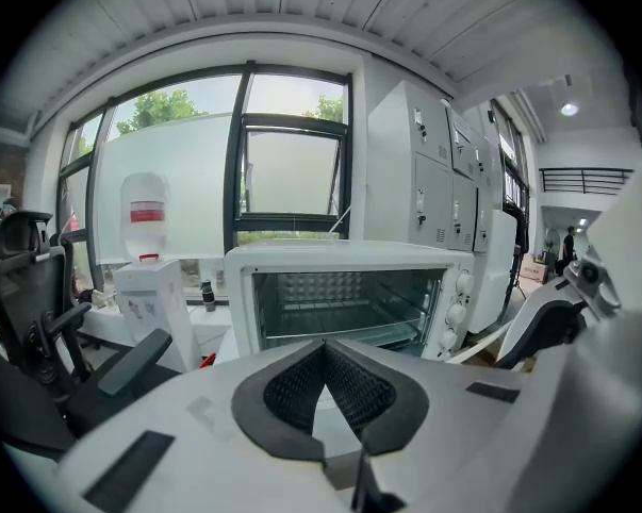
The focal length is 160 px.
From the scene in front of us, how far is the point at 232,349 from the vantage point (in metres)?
0.340

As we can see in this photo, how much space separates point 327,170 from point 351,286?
3.925 ft

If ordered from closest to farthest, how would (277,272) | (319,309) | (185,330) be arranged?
(277,272)
(319,309)
(185,330)

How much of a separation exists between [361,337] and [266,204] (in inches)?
49.98

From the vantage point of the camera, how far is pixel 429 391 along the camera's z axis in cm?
4.1

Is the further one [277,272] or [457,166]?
[457,166]

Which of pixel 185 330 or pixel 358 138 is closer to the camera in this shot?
pixel 185 330

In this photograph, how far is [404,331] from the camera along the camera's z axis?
1.007ft

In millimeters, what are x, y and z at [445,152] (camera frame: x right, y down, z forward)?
(658, -555, 643)

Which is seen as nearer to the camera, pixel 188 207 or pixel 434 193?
pixel 434 193

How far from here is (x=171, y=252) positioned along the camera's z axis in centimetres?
106.2

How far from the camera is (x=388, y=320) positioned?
0.375 metres

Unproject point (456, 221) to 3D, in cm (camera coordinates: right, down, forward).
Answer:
(74.7, -19.6, 73.0)

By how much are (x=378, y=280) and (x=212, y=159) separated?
1.414m

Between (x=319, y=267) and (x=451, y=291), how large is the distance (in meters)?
0.254

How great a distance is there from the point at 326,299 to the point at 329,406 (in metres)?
0.283

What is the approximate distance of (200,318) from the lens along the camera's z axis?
0.964 metres

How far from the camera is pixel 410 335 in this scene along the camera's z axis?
288 millimetres

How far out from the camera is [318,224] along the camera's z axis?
1277 mm

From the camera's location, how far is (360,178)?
3.547ft

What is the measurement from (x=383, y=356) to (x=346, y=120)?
164.7 centimetres

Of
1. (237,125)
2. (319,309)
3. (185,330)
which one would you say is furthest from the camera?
(237,125)

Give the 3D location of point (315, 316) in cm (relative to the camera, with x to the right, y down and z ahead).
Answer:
(-1.4, 16.0, 41.0)
